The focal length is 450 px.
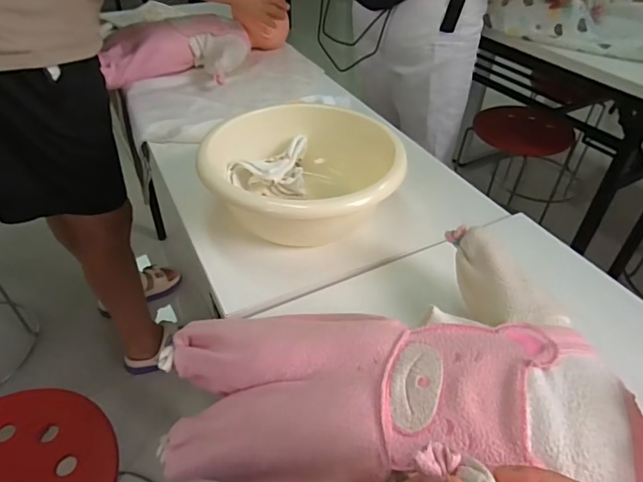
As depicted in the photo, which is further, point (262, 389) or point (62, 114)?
point (62, 114)

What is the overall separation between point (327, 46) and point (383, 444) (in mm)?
1126

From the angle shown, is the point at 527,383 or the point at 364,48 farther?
the point at 364,48

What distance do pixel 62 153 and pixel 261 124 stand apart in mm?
448

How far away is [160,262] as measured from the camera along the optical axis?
1.490m

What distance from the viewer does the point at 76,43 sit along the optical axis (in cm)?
73.1

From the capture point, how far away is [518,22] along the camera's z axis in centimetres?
118.0

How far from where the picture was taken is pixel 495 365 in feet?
1.104

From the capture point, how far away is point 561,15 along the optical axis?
3.723ft

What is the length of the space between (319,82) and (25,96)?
527 millimetres

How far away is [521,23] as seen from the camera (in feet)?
3.872

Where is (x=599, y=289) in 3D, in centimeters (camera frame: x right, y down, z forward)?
(32.4, 5.6, 53.4)

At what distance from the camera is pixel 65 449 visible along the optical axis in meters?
0.698

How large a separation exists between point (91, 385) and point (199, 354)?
983 millimetres

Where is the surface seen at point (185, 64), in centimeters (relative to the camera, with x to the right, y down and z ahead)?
(-28.7, -37.2, 94.2)

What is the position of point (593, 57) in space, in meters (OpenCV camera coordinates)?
(0.665, -0.449, 1.117)

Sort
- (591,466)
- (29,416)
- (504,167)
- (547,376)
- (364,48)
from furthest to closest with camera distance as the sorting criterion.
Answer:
1. (504,167)
2. (364,48)
3. (29,416)
4. (547,376)
5. (591,466)

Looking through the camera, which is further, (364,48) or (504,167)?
(504,167)

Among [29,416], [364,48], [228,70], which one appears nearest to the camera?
[29,416]

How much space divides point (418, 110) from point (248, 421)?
987 mm

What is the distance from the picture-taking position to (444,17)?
101.9 centimetres

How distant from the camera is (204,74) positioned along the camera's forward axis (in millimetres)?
932

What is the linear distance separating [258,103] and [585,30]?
883 millimetres
